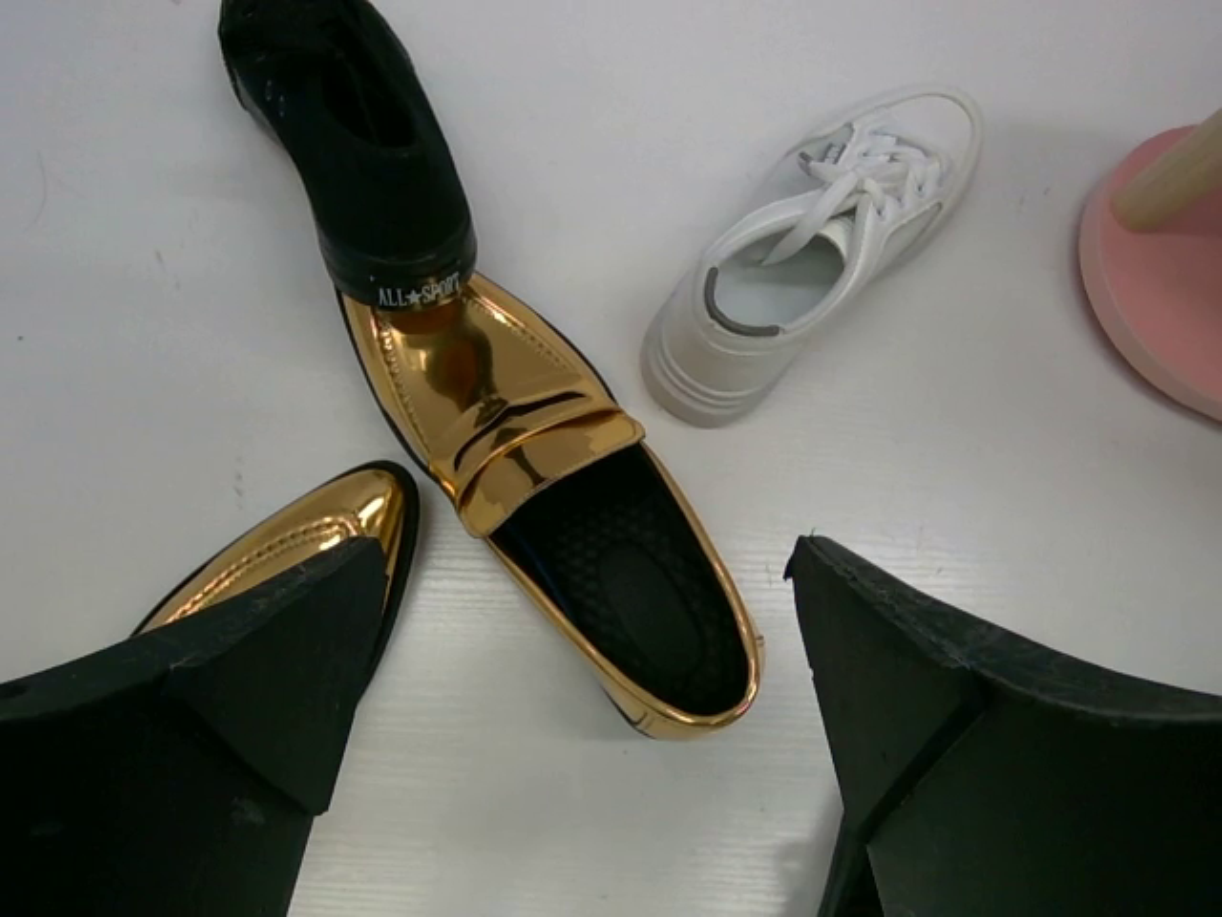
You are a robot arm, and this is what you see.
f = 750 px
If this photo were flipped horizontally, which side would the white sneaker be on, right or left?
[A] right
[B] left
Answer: B
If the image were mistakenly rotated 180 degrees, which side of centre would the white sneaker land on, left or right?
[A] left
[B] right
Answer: A
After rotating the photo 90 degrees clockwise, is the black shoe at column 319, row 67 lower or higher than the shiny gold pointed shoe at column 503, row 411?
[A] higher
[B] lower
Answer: A
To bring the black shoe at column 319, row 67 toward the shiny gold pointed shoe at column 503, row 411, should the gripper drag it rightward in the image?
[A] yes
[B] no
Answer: A
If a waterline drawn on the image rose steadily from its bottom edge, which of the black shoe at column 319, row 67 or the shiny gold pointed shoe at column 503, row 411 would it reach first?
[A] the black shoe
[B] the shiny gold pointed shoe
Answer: B
